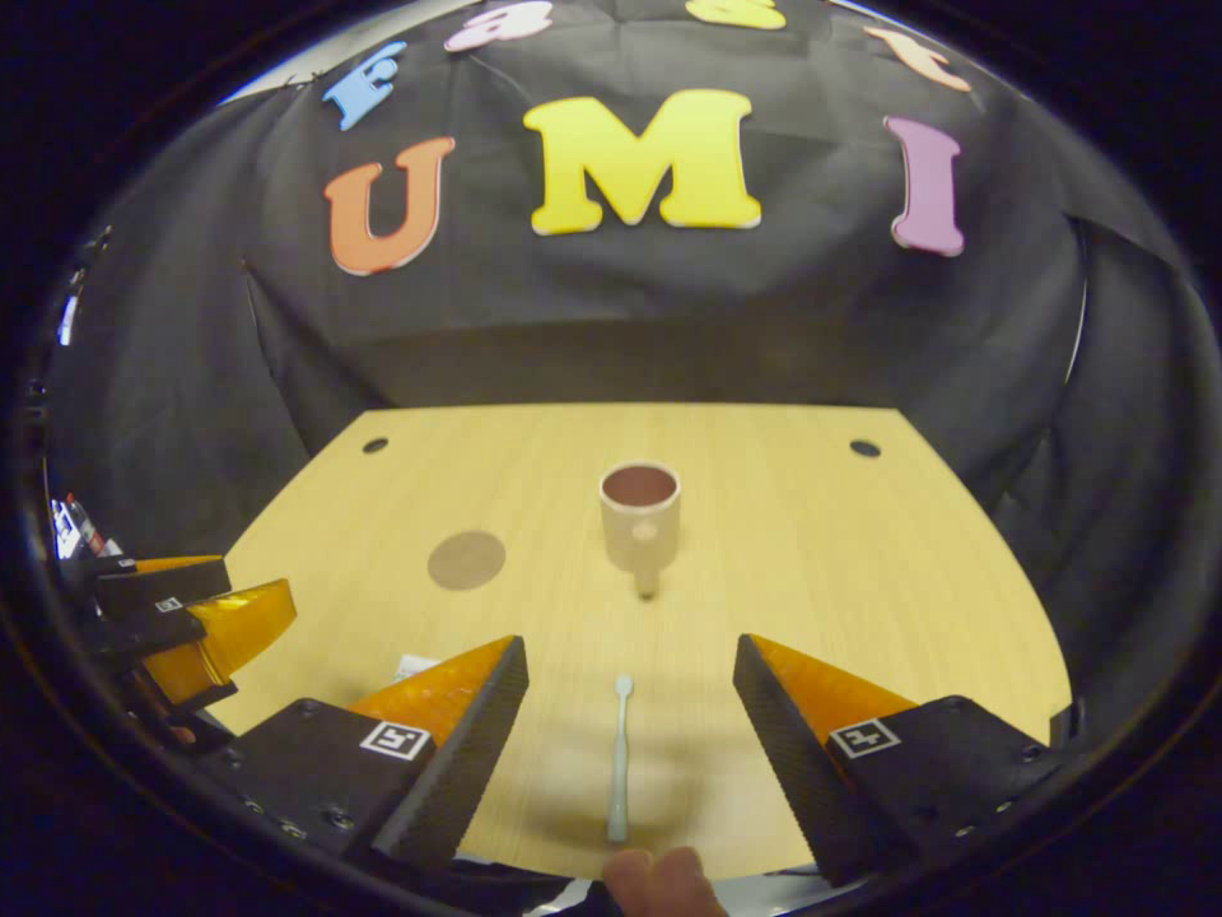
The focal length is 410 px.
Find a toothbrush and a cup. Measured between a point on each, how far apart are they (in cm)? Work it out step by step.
Toothbrush: at (626, 683), depth ≈ 30.5 cm
Cup: at (638, 485), depth ≈ 43.1 cm
Difference across the image ≈ 18.6 cm
Depth difference = 43.1 - 30.5 = 12.6 cm
Total distance = √(difference across the image² + depth difference²) = √(18.6² + 12.6²) = 22.5 cm
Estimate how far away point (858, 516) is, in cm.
46.4
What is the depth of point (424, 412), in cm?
77.3
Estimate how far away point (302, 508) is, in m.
0.50
